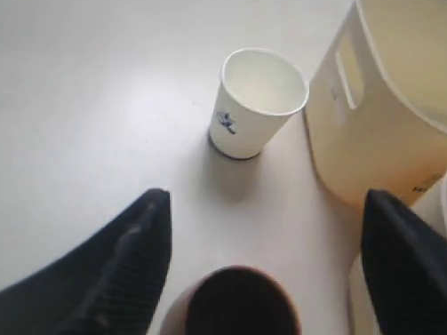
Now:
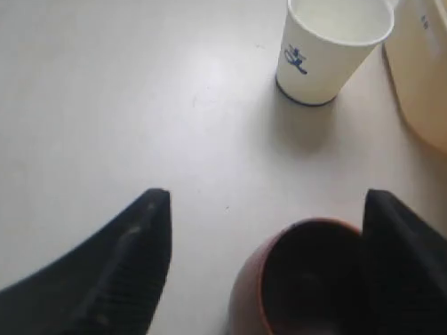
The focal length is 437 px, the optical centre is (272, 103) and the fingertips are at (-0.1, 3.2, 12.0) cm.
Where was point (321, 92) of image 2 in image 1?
[247, 149]
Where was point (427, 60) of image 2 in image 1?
[335, 127]
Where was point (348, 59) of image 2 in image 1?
[270, 126]
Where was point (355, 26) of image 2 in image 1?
[276, 97]
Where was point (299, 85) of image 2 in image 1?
[228, 142]
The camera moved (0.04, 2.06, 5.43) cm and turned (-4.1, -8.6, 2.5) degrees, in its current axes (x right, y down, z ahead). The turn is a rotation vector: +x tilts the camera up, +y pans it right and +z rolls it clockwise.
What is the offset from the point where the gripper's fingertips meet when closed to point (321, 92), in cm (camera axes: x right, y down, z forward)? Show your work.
In image 1: (247, 149)
Lens distortion: small
Without the rotation = (247, 149) rotated by (4.1, 8.6, -2.5) degrees = (314, 117)
Shift in y = 117 − 92 = 25 px
Pixels from centre = 117 − 103 = 14 px
Depth = (focal length × move down − pixels from centre × move ahead) ÷ shift = (437 × 2.06 − 14 × 5.43) ÷ 25 = (900.22 − 76.02) ÷ 25 = 824.2 ÷ 25 = 33.0 cm
Right of the camera = (x − centre x) × depth ÷ focal length = (321 − 272) × 33.0 ÷ 437 = 3.7 cm
Down from the camera = (y − centre y) × depth ÷ focal length = (92 − 103) × 33.0 ÷ 437 = -0.8 cm
Offset = (right, down, depth) − fingertips = (3.7, -0.8, 33.0) − (-0.1, 3.2, 12.0) = (3.8, -4.0, 21.0) cm
Is that point where the fingertips would close? no
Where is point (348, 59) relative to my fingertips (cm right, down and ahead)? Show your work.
In image 1: (270, 126)
Lens distortion: small
Without the rotation = (270, 126) rotated by (4.1, 8.6, -2.5) degrees = (336, 93)
Shift in y = 93 − 59 = 34 px
Pixels from centre = 93 − 103 = -10 px
Depth = (focal length × move down − pixels from centre × move ahead) ÷ shift = (437 × 2.06 − (-10) × 5.43) ÷ 34 = (900.22 − (-54.3)) ÷ 34 = 954.52 ÷ 34 = 28.1 cm
Right of the camera = (x − centre x) × depth ÷ focal length = (348 − 272) × 28.1 ÷ 437 = 4.9 cm
Down from the camera = (y − centre y) × depth ÷ focal length = (59 − 103) × 28.1 ÷ 437 = -2.8 cm
Offset = (right, down, depth) − fingertips = (4.9, -2.8, 28.1) − (-0.1, 3.2, 12.0) = (5.0, -6.0, 16.1) cm
Is that point where the fingertips would close? no
